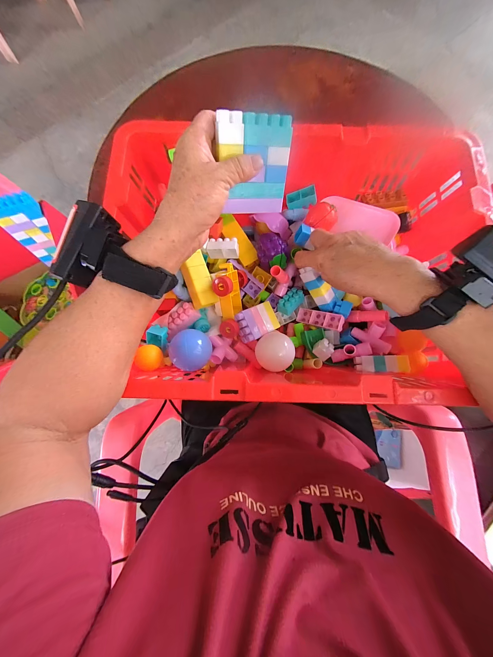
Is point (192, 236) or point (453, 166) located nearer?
point (192, 236)

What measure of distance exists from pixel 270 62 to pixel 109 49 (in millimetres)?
1337

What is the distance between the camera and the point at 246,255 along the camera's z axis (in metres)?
0.373

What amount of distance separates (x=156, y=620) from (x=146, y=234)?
26.2 cm

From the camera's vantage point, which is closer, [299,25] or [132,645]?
[132,645]

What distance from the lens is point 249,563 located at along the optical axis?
178mm

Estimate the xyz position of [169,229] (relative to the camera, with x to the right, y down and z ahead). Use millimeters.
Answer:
(-66, -85, 192)

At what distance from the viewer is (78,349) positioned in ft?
0.590

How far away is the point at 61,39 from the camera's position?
3.887 feet

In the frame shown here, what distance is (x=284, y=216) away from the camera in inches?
14.83

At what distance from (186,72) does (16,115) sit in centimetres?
129.6

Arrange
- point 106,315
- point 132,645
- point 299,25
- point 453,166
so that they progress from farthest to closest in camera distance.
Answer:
point 299,25 → point 453,166 → point 106,315 → point 132,645

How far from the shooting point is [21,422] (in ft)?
0.551

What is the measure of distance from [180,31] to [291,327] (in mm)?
1862

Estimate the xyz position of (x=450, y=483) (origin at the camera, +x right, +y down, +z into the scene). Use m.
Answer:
(0.307, 0.233, 0.339)

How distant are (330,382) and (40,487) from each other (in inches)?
12.66

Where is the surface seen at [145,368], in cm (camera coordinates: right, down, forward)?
(-13.4, 5.3, 29.9)

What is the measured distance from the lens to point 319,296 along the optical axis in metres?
0.354

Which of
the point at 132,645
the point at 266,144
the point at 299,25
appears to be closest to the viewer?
the point at 132,645

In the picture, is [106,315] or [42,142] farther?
[42,142]

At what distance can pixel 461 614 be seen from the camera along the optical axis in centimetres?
15.1

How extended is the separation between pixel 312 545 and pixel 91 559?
170 mm

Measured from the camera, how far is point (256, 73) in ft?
1.693
